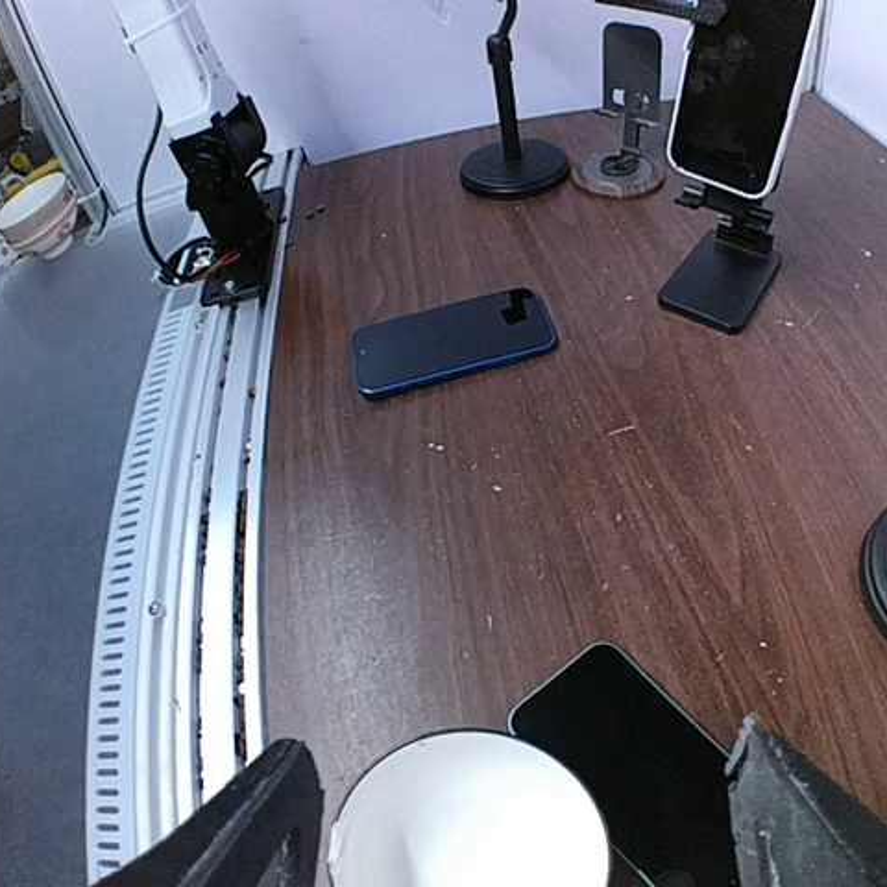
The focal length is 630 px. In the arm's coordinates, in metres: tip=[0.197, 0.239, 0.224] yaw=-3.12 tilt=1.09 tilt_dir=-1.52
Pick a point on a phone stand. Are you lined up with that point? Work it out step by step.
Phone stand: at (717, 287)
Going straight down, the gripper lands at: (551, 828)
Gap right in the image ≈ 0.145 m
Gap up in the image ≈ 0.368 m
Image right, in the arm's axes = (cos(yaw), sin(yaw)) = (cos(-3.12), sin(-3.12)) = (-1.000, -0.022)
Image up, in the arm's axes = (-sin(yaw), cos(yaw)) = (0.022, -1.000)
Move = gap right · image right + gap up · image up = 0.145 · (-1.000, -0.022) + 0.368 · (0.022, -1.000) = (-0.137, -0.371) m
New position = tip + move = (0.197, 0.239) + (-0.137, -0.371) = (0.060, -0.132) m
Length of the move = √((-0.137)² + (-0.371)²) = 0.395 m
Lined up (within 0.02 m)? 0.395 ≥ 0.02, so no
